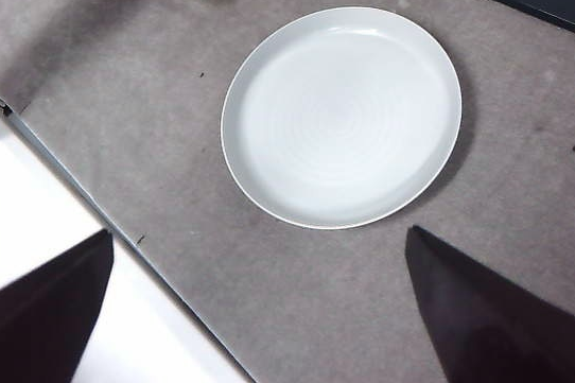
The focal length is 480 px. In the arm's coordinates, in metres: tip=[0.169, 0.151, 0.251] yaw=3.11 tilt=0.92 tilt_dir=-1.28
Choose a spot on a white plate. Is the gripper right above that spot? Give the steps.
White plate: at (342, 116)
Going straight down, the gripper lands at: (395, 328)
Offset right in the picture ≈ -0.020 m
Offset up in the picture ≈ 0.154 m
Picture right, in the arm's axes = (cos(yaw), sin(yaw)) = (cos(3.11), sin(3.11)) = (-1.000, 0.032)
Picture up, in the arm's axes = (-sin(yaw), cos(yaw)) = (-0.032, -1.000)
Move = offset right × picture right + offset up × picture up = -0.020 × (-1.000, 0.032) + 0.154 × (-0.032, -1.000) = (0.015, -0.155) m
Target = tip + move = (0.169, 0.151) + (0.015, -0.155) = (0.184, -0.004) m
Distance to move = √(0.015² + (-0.155)²) = 0.156 m
Lined up (within 0.02 m)? 0.156 ≥ 0.02, so no
